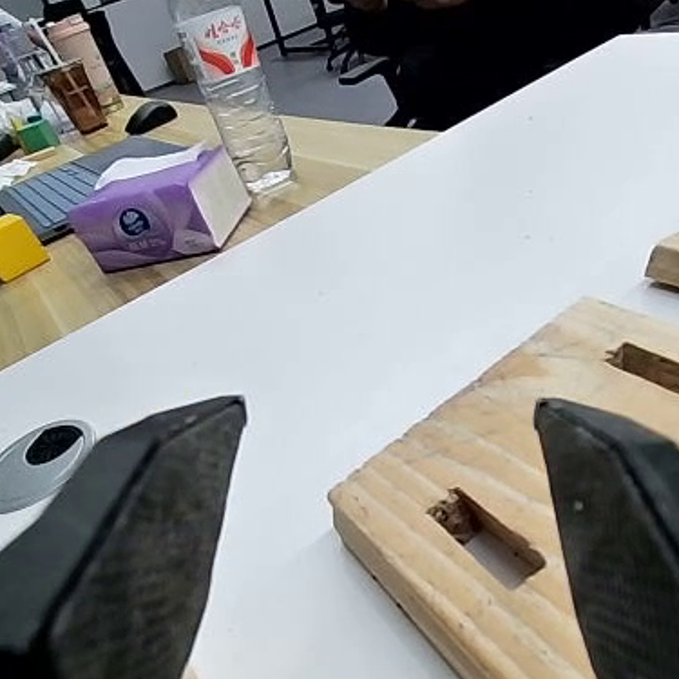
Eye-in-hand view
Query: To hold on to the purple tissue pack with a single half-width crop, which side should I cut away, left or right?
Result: Right.
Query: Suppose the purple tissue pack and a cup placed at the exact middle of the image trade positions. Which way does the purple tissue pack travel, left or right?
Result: Right.
